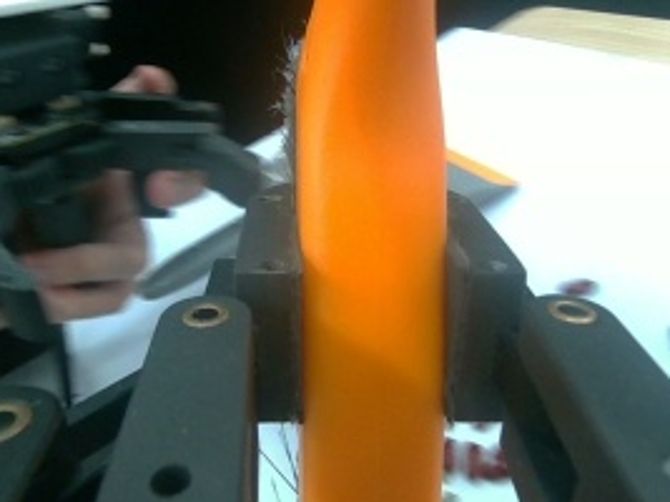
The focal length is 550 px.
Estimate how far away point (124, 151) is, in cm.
23.2
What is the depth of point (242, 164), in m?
0.23
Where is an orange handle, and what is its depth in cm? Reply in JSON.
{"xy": [370, 101], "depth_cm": 7.3}
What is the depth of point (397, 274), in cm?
7.9
